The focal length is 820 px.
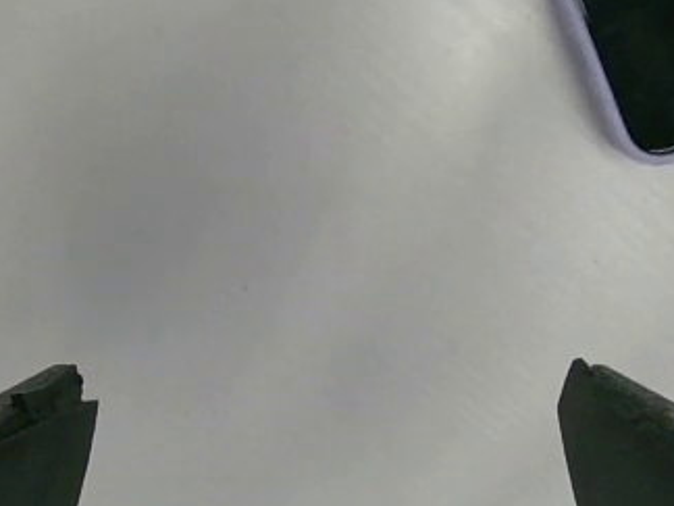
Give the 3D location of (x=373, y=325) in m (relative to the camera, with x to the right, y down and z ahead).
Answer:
(0.012, 0.023, 0.261)

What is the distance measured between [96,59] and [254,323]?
3.70 inches

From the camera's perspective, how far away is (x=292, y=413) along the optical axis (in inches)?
10.69

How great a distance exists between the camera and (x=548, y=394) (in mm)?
263

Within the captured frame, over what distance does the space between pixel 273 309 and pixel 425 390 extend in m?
0.056

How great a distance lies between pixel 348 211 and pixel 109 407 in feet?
0.350

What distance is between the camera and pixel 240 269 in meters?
0.258

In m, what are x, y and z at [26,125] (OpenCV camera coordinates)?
(-0.095, -0.039, 0.250)

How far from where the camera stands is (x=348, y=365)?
0.870 ft

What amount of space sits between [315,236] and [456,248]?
0.044m

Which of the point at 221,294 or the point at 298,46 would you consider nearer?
the point at 298,46

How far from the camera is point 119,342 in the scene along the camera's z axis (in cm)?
26.8

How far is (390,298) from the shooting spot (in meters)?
0.258

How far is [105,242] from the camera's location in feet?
0.850

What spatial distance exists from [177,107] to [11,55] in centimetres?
5.2

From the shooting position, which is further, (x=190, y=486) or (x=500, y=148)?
(x=190, y=486)

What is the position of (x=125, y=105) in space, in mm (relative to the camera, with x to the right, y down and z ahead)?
(-64, -44, 247)

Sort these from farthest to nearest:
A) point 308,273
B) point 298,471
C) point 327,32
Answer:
1. point 298,471
2. point 308,273
3. point 327,32

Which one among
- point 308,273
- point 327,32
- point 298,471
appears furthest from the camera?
point 298,471

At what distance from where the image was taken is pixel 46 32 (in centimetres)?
24.2

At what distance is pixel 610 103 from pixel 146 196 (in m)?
0.141

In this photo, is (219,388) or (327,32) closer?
(327,32)

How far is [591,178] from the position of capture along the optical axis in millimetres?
243
